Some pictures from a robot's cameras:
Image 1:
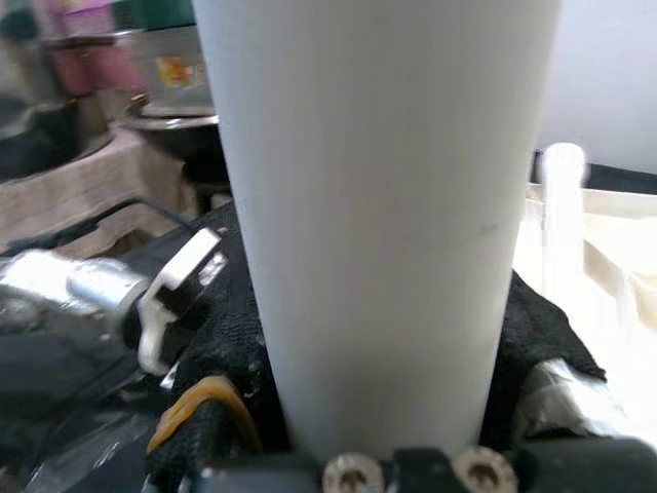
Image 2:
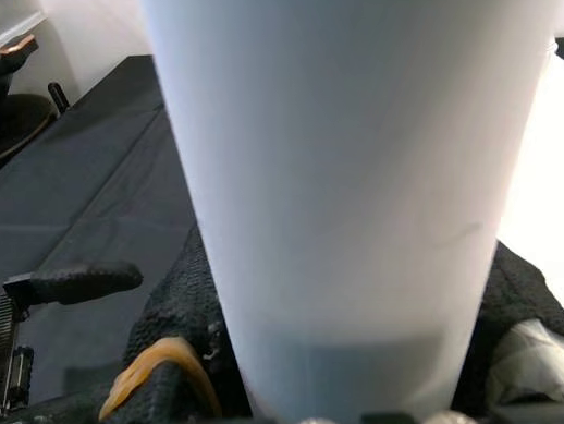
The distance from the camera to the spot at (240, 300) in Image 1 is 70 mm.
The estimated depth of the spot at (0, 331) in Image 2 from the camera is 180 mm.
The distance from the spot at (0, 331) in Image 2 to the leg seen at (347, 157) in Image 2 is 186 mm.
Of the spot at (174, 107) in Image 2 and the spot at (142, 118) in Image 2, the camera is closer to the spot at (174, 107) in Image 2.
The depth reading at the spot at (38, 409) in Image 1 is 297 mm.
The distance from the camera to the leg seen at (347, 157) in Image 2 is 49 mm.
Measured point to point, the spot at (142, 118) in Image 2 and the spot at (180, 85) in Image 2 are 576 mm apart.
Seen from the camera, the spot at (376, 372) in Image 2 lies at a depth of 68 mm.
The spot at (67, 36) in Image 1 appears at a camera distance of 869 mm.
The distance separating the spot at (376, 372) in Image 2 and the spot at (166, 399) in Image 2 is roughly 31 mm.
